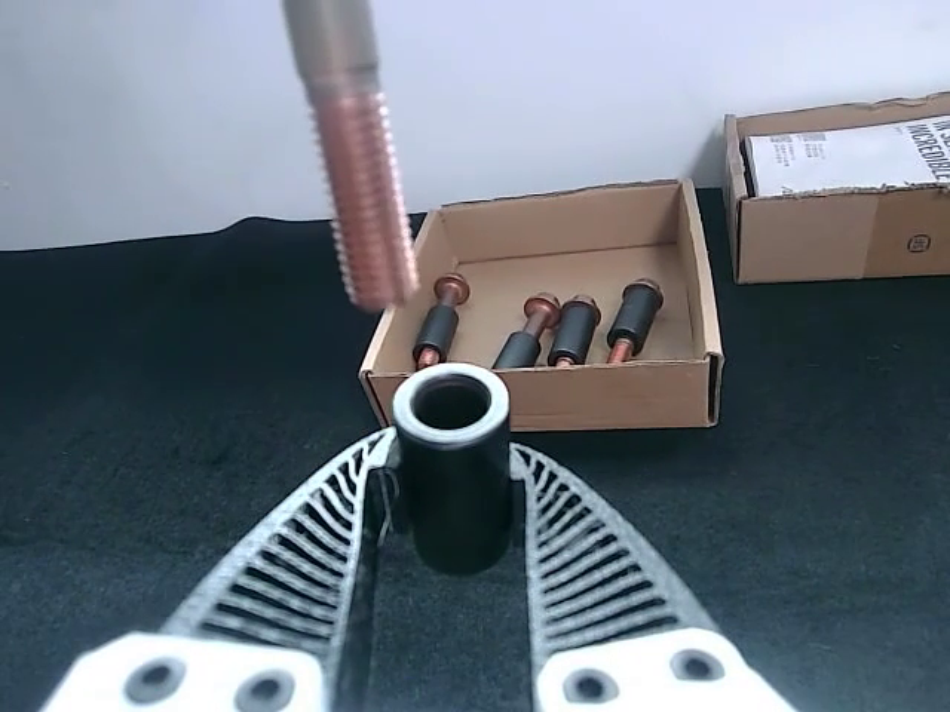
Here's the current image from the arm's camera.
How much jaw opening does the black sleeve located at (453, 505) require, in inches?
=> ~0.8 inches.
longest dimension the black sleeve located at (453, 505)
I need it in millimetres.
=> ~41 millimetres.
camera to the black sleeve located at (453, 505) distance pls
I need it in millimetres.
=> ~120 millimetres.
